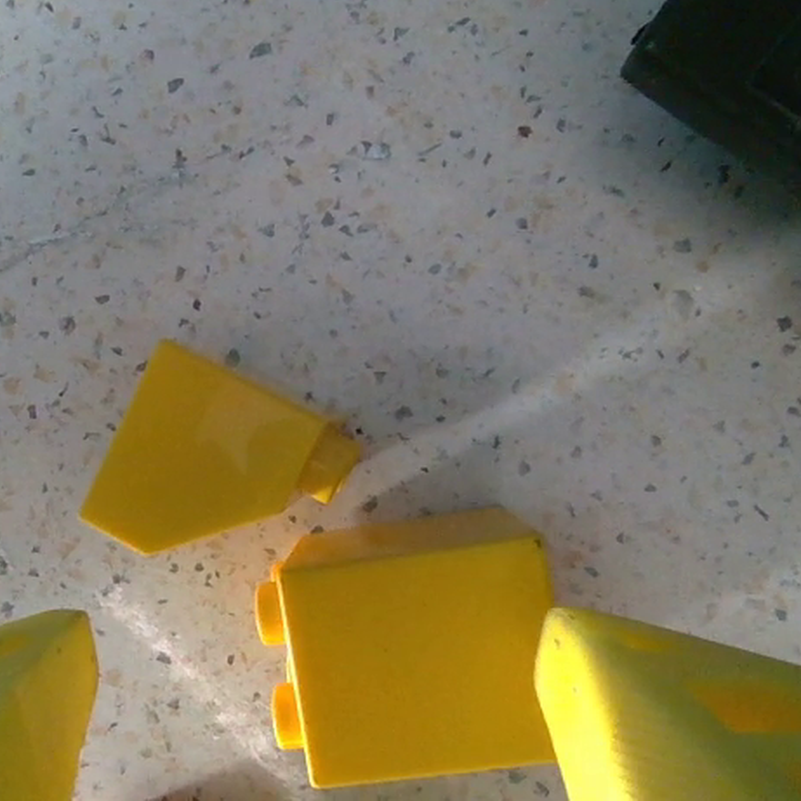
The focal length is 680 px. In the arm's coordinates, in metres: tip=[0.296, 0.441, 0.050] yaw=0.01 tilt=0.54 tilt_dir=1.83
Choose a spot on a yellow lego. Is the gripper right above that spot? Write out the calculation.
Yellow lego: at (405, 622)
Where the gripper would land: (323, 630)
Error right in the image ≈ 0.012 m
Error up in the image ≈ 0.001 m
Image right, in the arm's axes = (cos(yaw), sin(yaw)) = (cos(0.01), sin(0.01)) = (1.000, 0.010)
Image up, in the arm's axes = (-sin(yaw), cos(yaw)) = (-0.010, 1.000)
Move = error right × image right + error up × image up = 0.012 × (1.000, 0.010) + 0.001 × (-0.010, 1.000) = (0.012, 0.001) m
Goal = tip + move = (0.296, 0.441) + (0.012, 0.001) = (0.308, 0.442) m
Length of the move = √(0.012² + 0.001²) = 0.012 m
Lined up (within 0.02 m)? 0.012 < 0.02, so yes
